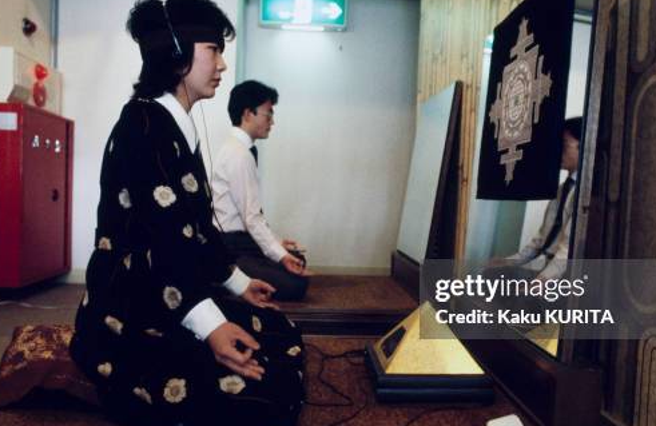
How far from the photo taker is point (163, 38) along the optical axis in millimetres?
1336

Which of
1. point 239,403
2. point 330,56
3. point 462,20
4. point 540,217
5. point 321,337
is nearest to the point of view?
point 239,403

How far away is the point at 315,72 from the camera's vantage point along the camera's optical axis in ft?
14.4

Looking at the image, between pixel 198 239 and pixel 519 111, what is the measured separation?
107 centimetres

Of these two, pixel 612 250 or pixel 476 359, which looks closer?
pixel 612 250

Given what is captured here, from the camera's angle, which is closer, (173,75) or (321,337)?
(173,75)

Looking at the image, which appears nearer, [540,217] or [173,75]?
[173,75]

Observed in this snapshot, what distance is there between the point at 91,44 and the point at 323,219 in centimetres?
225

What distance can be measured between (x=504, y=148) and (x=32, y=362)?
1.58 meters

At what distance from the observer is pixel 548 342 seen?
52.0 inches

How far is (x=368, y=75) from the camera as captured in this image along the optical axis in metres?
4.38

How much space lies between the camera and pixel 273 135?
4411mm

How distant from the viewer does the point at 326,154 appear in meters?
4.43

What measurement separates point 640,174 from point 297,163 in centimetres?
344

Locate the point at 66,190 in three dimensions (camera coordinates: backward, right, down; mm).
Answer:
(-3914, -1941, -169)

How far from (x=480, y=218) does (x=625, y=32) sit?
0.97 metres

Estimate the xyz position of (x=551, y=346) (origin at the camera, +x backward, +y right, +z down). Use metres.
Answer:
(-1.29, 0.57, 0.34)

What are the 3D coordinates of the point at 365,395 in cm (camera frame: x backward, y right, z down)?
(-153, 11, 54)

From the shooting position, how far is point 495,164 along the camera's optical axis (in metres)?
1.84

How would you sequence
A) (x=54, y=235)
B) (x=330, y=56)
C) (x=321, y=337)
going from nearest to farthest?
(x=321, y=337)
(x=54, y=235)
(x=330, y=56)

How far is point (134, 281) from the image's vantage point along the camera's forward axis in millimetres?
1224

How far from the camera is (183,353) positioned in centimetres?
124

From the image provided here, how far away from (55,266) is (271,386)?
310 centimetres
